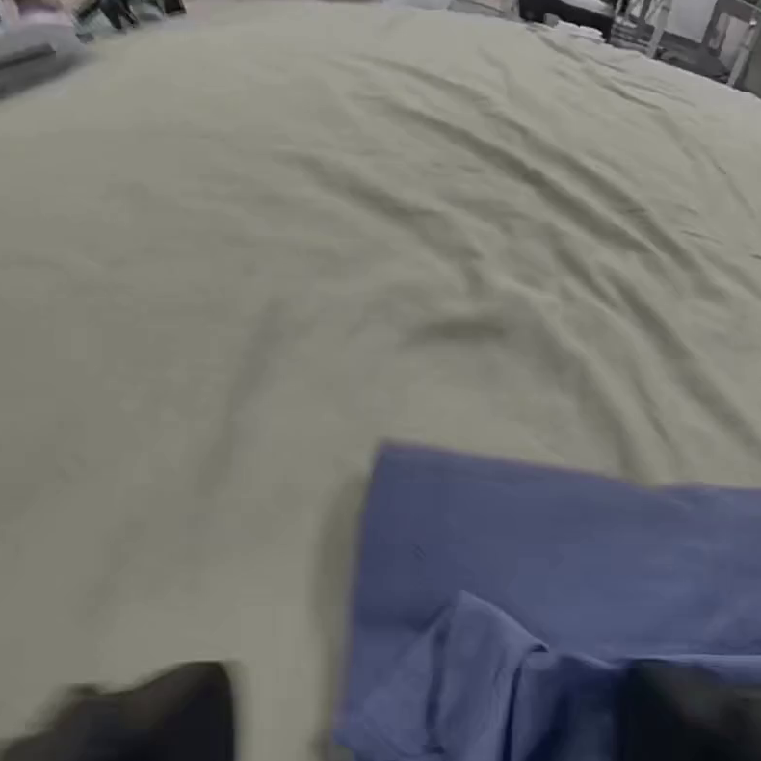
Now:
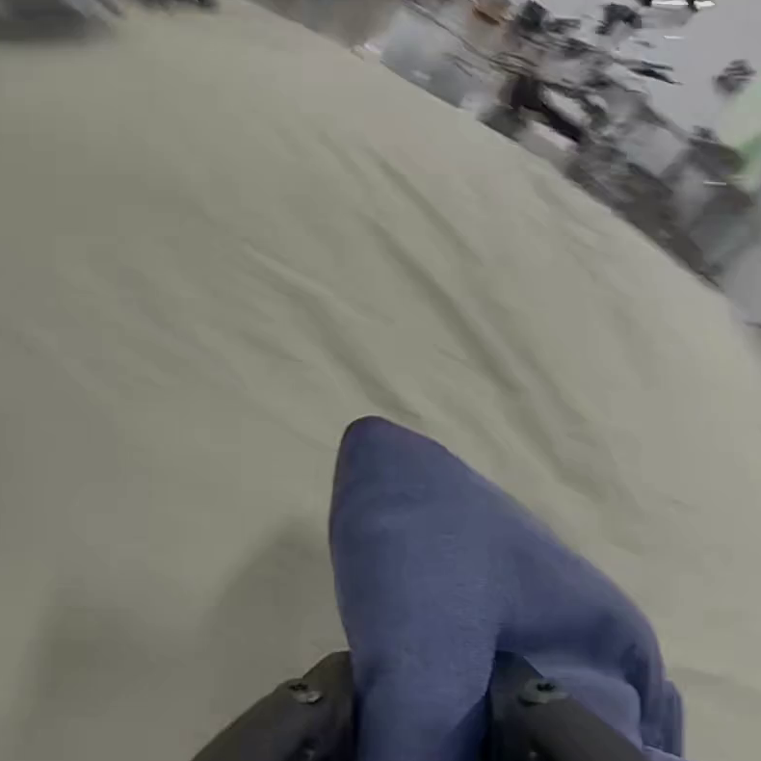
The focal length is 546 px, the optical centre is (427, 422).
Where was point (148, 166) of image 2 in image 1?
[143, 120]
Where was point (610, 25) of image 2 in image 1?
out of view
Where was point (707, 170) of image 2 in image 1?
[741, 13]
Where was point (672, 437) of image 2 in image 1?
[740, 198]
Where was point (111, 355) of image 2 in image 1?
[118, 237]
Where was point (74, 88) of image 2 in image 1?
[70, 100]
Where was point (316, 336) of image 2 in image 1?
[311, 176]
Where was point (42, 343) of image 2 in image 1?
[59, 248]
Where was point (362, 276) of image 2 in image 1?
[357, 130]
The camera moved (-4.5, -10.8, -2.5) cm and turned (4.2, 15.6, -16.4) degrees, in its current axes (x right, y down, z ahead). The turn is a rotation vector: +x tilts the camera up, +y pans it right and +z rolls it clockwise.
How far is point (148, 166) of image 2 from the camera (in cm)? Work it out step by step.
In image 1: (143, 120)
Lens distortion: too large to triangulate
Depth: about 36.0 cm
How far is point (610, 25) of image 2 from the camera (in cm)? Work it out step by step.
In image 1: out of view, so can't triangulate
Depth: about 310.5 cm
